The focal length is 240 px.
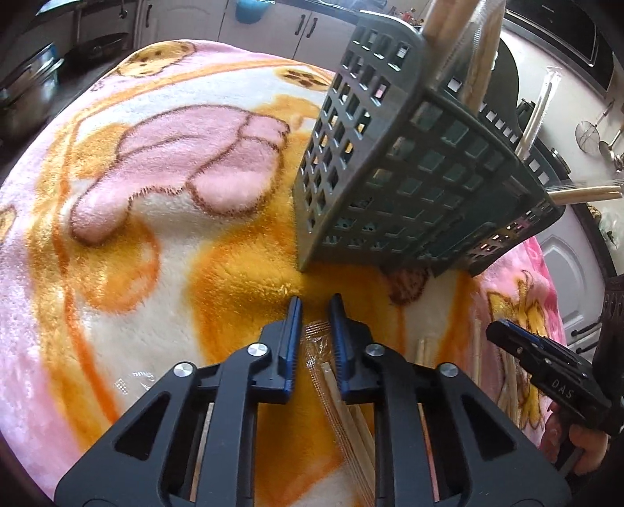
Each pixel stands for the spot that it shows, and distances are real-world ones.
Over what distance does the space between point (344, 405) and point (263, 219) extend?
10.9cm

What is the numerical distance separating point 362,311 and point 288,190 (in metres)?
0.090

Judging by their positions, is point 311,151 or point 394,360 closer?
point 394,360

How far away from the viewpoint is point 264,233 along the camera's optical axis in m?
0.132

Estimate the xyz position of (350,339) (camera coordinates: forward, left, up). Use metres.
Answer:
(0.087, -0.015, -0.035)

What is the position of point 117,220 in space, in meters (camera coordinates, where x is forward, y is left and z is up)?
(0.099, 0.106, 0.015)

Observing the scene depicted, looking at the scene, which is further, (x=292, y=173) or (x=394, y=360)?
(x=292, y=173)

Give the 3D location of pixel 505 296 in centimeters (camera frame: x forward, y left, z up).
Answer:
(18.5, -20.0, -4.9)

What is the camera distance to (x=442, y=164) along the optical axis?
0.074 m

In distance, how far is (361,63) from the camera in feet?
0.242

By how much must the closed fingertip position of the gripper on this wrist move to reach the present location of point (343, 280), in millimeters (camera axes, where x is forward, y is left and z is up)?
(3, -18, 17)

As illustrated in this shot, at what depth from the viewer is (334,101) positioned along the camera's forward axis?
0.320 ft

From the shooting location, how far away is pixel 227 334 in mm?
98

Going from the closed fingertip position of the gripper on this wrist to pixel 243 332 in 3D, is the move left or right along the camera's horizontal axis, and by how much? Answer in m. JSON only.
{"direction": "left", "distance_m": 0.031}

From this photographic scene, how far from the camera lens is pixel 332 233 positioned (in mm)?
106

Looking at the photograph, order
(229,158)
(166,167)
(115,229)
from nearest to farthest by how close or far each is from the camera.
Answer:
(115,229)
(166,167)
(229,158)

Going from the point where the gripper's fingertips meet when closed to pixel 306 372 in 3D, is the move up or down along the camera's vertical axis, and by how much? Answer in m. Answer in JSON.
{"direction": "down", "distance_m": 0.023}

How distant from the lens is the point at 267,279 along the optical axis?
11.9 cm

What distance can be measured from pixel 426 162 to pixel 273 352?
0.086 meters

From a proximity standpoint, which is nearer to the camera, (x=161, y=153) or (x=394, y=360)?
(x=394, y=360)

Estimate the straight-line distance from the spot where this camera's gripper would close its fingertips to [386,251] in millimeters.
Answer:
54

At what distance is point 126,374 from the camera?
7.0 cm

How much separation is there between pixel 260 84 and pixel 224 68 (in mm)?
76

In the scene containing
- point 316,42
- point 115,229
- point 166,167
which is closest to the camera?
point 115,229

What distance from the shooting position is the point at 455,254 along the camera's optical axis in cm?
14.6

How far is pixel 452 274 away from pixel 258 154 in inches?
7.07

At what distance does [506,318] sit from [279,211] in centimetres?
23.1
